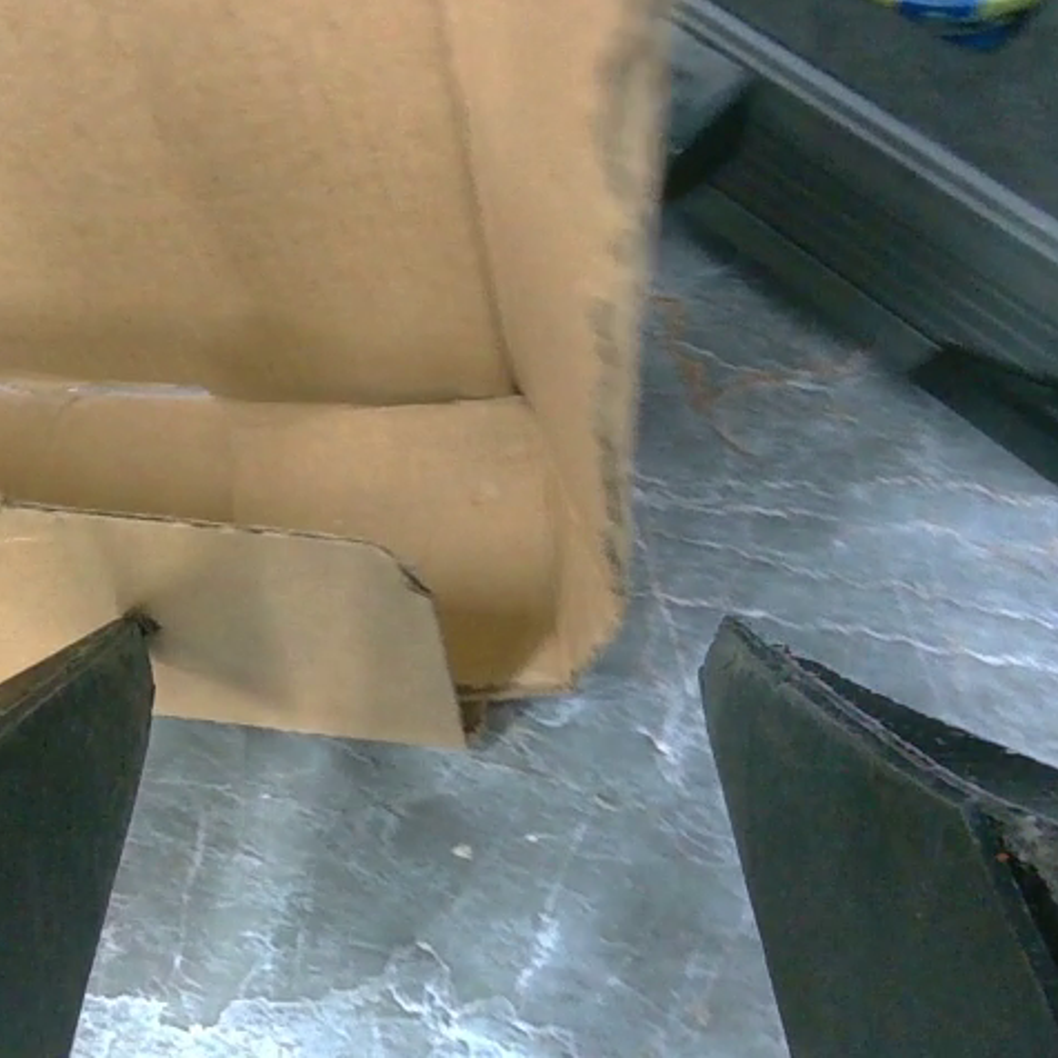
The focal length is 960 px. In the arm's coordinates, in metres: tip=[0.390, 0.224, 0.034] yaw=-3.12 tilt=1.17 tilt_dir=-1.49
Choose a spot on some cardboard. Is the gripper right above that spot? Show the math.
Cardboard: pixel (56, 312)
Going straight down, the gripper lands at: (425, 635)
Error right in the image: about -0.067 m
Error up in the image: about 0.059 m
Image right, in the arm's axes = (cos(yaw), sin(yaw)) = (cos(-3.12), sin(-3.12)) = (-1.000, -0.022)
Image up, in the arm's axes = (-sin(yaw), cos(yaw)) = (0.022, -1.000)
Move = error right * image right + error up * image up = -0.067 * (-1.000, -0.022) + 0.059 * (0.022, -1.000) = (0.068, -0.058) m
Target = tip + move = (0.390, 0.224) + (0.068, -0.058) = (0.458, 0.166) m
Length of the move = sqrt(0.068^2 + (-0.058)^2) = 0.089 m
Lined up (within 0.02 m)? 0.089 >= 0.02, so no
